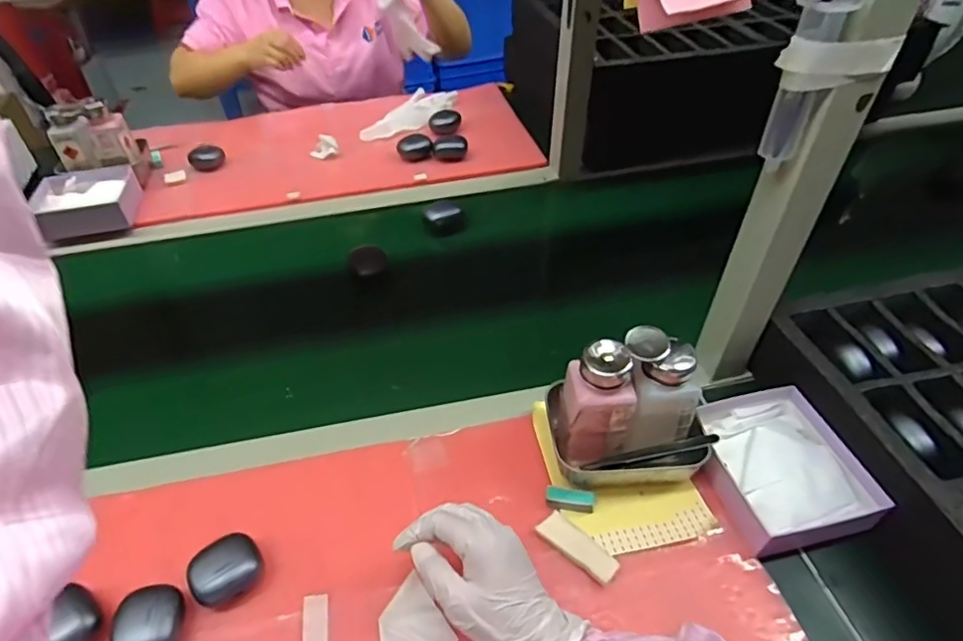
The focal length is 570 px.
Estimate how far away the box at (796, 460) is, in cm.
50.9
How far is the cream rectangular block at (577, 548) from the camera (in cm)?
47.8
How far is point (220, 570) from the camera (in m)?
0.463
